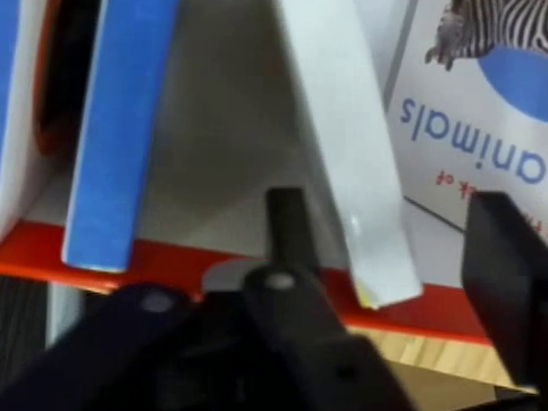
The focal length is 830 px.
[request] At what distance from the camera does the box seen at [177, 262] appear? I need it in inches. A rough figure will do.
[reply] 7in
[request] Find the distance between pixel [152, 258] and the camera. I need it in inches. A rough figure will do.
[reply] 7in
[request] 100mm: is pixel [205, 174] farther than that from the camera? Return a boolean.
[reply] true
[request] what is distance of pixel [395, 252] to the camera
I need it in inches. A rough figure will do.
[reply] 7in
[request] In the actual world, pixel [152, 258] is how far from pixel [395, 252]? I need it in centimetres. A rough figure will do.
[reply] 5cm
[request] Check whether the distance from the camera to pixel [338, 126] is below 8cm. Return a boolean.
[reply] false
